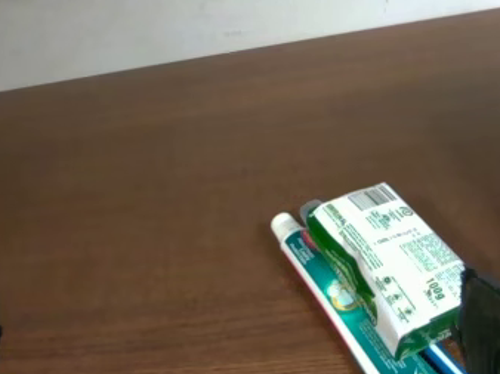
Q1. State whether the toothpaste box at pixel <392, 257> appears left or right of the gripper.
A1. right

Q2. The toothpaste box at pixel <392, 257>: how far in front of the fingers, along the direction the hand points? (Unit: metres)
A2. 0.121

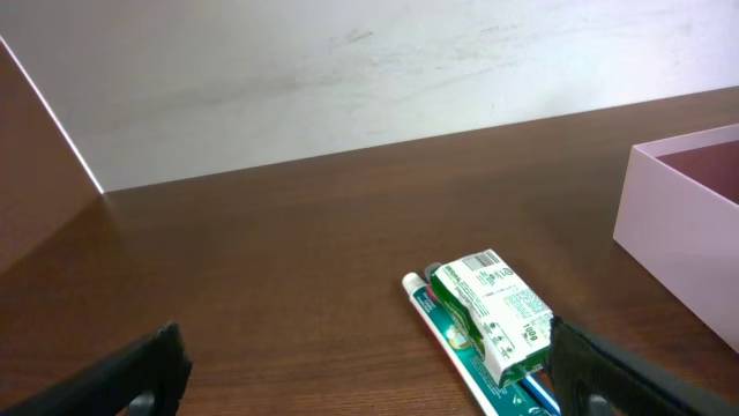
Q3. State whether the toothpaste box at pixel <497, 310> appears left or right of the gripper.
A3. right

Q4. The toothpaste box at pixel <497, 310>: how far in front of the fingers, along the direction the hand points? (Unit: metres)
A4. 0.119

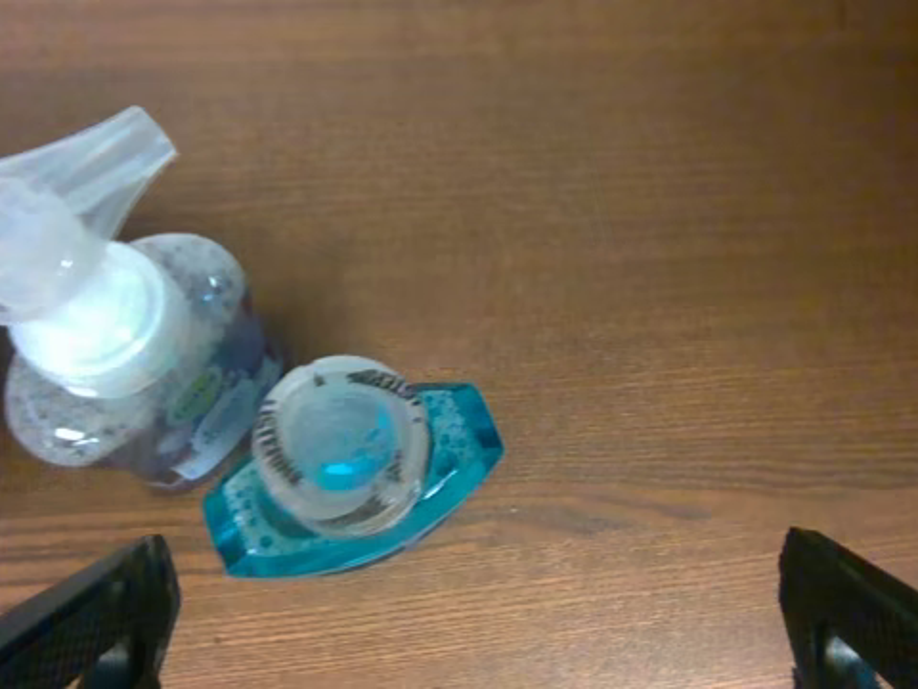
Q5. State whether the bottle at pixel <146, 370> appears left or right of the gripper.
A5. left

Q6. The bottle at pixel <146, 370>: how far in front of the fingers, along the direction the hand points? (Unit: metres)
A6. 0.078

